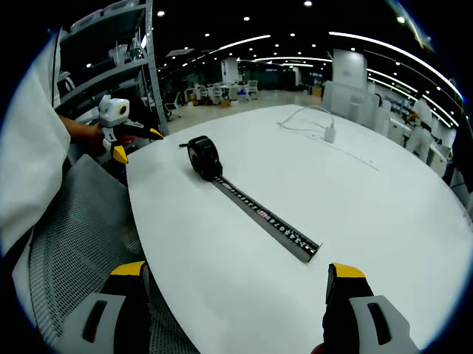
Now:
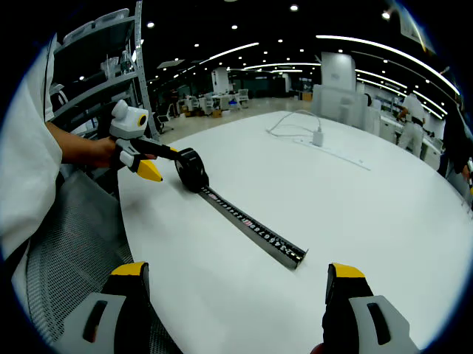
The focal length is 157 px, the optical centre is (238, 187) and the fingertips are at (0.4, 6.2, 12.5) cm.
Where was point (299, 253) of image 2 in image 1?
[313, 246]
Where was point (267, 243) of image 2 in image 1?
[283, 235]
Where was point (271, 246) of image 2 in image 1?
[286, 239]
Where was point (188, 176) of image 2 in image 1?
[201, 164]
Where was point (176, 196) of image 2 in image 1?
[187, 184]
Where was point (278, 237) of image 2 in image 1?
[293, 229]
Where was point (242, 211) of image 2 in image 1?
[256, 202]
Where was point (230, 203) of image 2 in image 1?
[245, 194]
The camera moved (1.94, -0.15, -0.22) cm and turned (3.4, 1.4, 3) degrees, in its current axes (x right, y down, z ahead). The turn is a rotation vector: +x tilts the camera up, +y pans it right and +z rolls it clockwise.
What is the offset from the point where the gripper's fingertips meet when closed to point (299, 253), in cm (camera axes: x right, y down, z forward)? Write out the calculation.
Same point in image 1: (313, 246)
Lens distortion: too large to triangulate
Estimated depth: about 18.2 cm
Right of the camera: about 8.1 cm
Down from the camera: about 8.7 cm
From the fingertips = (right, down, depth) - fingertips = (8.1, 8.7, 18.2) - (0.4, 6.2, 12.5) = (7.7, 2.5, 5.7) cm
Is that point where the fingertips would close? no
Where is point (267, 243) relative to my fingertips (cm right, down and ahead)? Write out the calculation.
Same point in image 1: (283, 235)
Lens distortion: too large to triangulate
Estimated depth: about 20.4 cm
Right of the camera: about 4.1 cm
Down from the camera: about 7.8 cm
From the fingertips = (right, down, depth) - fingertips = (4.1, 7.8, 20.4) - (0.4, 6.2, 12.5) = (3.7, 1.6, 7.9) cm
Is that point where the fingertips would close? no
